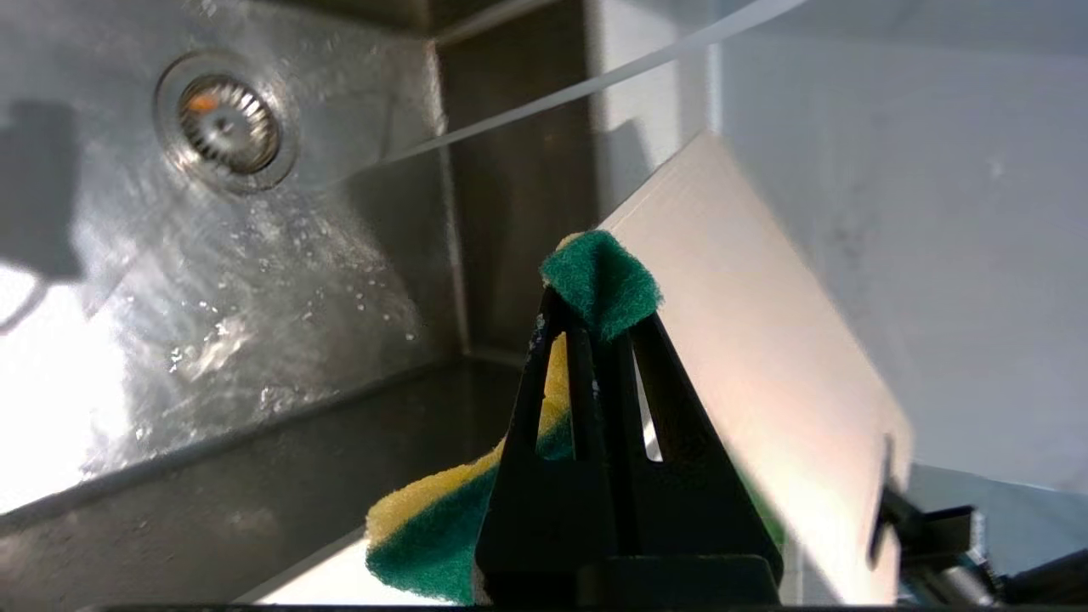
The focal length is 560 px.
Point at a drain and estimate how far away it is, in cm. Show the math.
Position in the image: (224, 113)
Endpoints: (156, 121), (295, 121)
Span in the image = 295 - 156 = 139 px
Real span ≈ 11.2 cm
Depth = focal length × real span / span in the image = 560 × 11.2 / 139 = 45.1 cm
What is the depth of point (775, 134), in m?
0.606
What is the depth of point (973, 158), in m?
0.515
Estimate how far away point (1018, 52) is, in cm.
48.0
